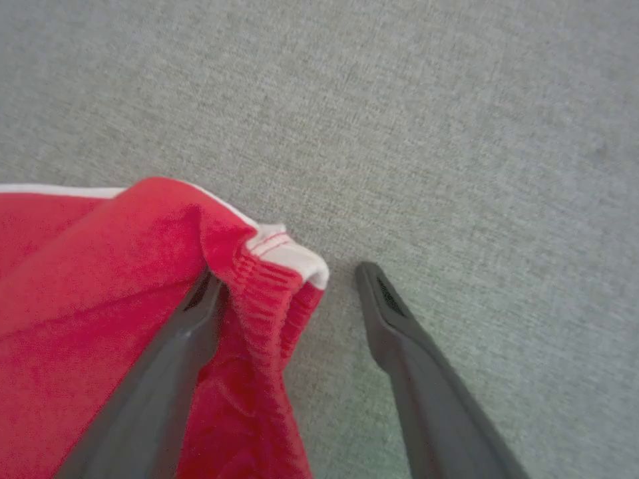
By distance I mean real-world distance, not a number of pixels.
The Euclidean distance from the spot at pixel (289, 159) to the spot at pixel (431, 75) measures six centimetres.
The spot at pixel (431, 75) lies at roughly twelve centimetres from the camera.
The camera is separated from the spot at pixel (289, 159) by eleven centimetres.
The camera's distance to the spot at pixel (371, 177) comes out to eleven centimetres.
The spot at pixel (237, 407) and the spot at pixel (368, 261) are six centimetres apart.
